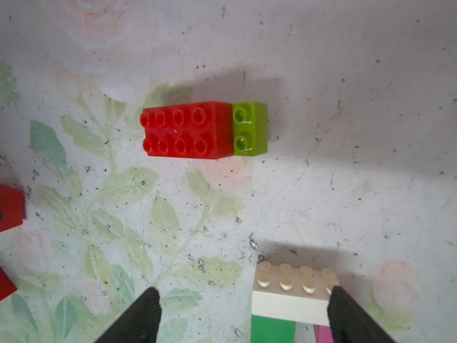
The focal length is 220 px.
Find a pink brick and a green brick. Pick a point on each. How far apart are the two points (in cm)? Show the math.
Pink brick: pixel (324, 338), depth ~ 15.2 cm
Green brick: pixel (272, 336), depth ~ 15.9 cm
Gap in the image plane ~ 3.6 cm
Depth gap = 15.9 - 15.2 = 0.7 cm
Distance = sqrt(gap in the image plane**2 + depth gap**2) = sqrt(3.6**2 + 0.7**2) = 3.7 cm
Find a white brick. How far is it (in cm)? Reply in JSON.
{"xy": [292, 292], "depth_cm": 15.2}
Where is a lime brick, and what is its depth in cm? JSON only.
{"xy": [250, 128], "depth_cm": 13.6}
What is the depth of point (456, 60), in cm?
13.6
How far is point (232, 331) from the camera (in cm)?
20.2
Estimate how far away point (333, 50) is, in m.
0.145
